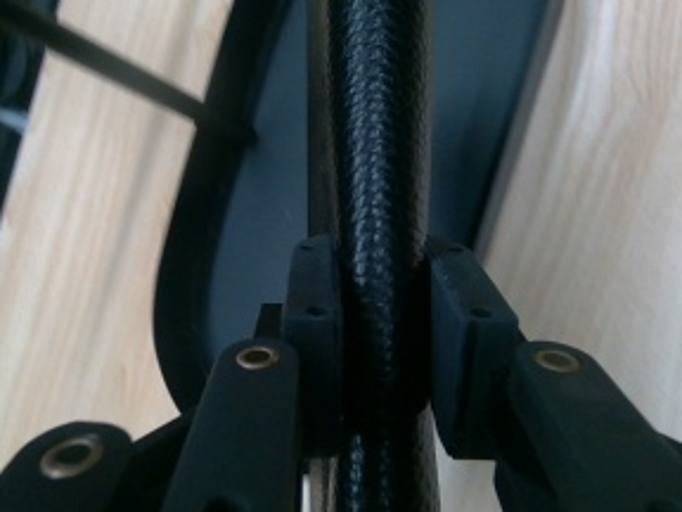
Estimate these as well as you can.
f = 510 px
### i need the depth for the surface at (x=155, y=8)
13.2 in

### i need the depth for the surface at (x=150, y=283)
12.2 in

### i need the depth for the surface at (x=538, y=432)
2.5 in

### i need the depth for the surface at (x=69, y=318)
13.5 in

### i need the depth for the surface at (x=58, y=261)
14.0 in

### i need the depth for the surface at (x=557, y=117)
8.3 in

